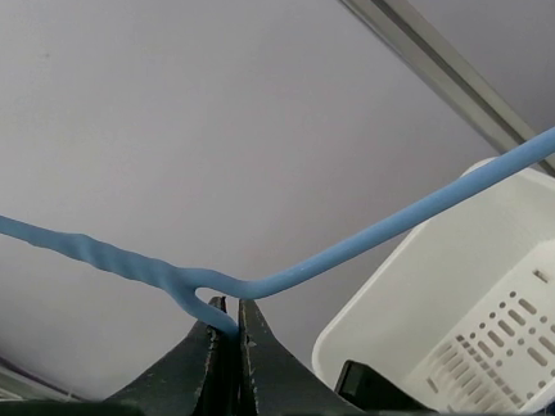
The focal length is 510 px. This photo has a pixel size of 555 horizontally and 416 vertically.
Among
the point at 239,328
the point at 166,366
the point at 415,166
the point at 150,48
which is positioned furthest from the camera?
the point at 415,166

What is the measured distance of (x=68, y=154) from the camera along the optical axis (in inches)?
25.44

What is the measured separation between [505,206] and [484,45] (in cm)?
22.1

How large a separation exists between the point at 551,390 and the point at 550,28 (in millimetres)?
509

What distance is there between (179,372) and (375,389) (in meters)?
0.271

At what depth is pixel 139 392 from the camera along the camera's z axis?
7.6 cm

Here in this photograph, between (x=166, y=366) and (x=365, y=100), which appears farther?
(x=365, y=100)

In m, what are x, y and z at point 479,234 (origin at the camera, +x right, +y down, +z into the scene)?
(0.257, 0.034, 0.657)

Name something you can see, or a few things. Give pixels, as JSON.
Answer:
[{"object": "blue wire hanger", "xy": [386, 235]}]

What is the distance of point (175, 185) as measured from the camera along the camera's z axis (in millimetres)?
689

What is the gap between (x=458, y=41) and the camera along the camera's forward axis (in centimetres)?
68.7

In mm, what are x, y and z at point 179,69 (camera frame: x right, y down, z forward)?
(-123, -172, 631)

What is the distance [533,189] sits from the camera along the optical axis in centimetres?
56.4

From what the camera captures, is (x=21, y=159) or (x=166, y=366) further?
(x=21, y=159)

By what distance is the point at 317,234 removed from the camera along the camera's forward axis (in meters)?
0.758

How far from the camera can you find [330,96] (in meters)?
0.680

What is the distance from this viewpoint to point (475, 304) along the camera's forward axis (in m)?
0.693

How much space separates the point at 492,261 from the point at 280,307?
312mm
